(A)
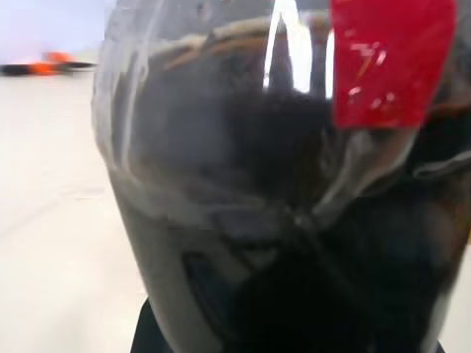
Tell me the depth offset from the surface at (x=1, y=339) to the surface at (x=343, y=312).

Approximately -3.9 inches.

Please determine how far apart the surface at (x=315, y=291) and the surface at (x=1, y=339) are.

Approximately 6.5 inches.

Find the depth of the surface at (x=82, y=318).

Approximately 7.4 inches.

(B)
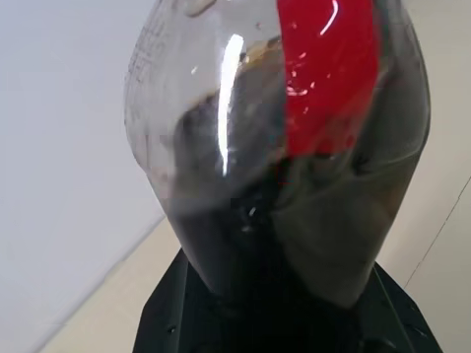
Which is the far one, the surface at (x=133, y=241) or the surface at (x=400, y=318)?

The surface at (x=133, y=241).

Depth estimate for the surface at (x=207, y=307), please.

Approximately 2.6 inches.

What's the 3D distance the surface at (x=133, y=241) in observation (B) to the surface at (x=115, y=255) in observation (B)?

Approximately 1.2 inches.

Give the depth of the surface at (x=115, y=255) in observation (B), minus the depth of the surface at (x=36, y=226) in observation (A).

10.6 inches.

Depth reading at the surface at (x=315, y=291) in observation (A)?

Approximately 3.6 inches.

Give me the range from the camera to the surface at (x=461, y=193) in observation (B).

Approximately 10.4 inches.

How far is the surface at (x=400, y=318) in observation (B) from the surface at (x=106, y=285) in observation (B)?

Approximately 19.5 inches.

